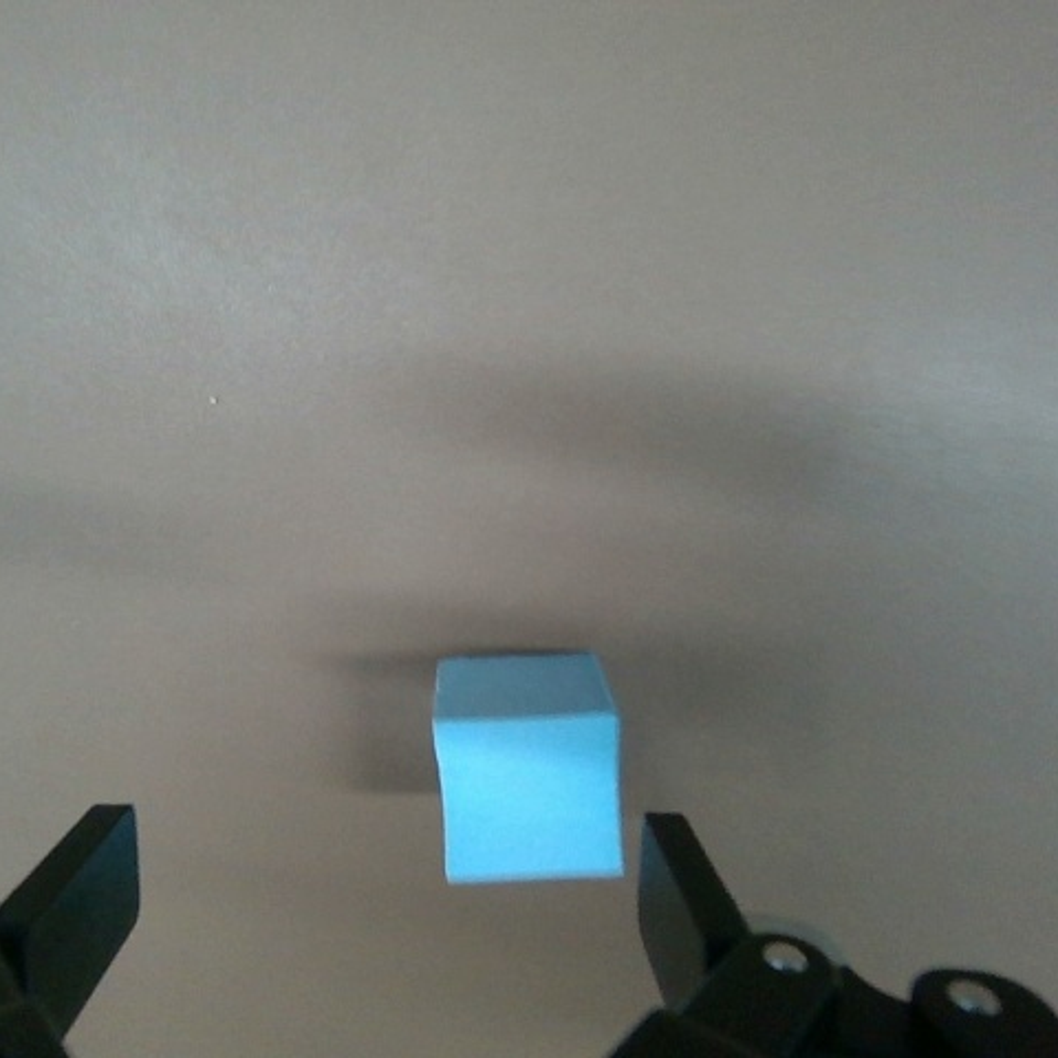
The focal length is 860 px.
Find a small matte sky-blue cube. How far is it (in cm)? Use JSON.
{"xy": [527, 721], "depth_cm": 28.1}
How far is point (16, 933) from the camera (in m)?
0.114
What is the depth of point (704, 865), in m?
0.131
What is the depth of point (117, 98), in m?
0.293
